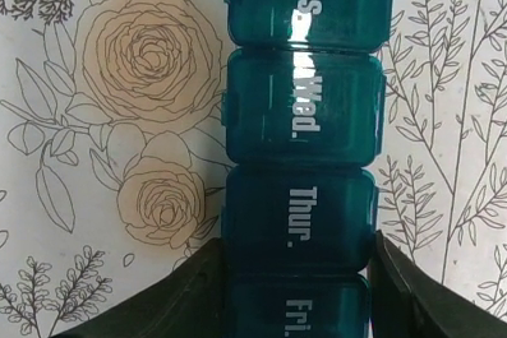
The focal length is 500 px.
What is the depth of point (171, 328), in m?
0.084
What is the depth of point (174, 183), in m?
0.147
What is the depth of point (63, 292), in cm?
15.0
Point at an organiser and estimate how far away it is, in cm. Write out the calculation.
Position in the image: (290, 322)
Edge pixels: (226, 322), (367, 322)
Size in pixels = 367 - 226 = 141 px
True size: about 3.8 cm
Depth = focal length * true size / size in pixels = 500 * 3.8 / 141 = 13.5 cm
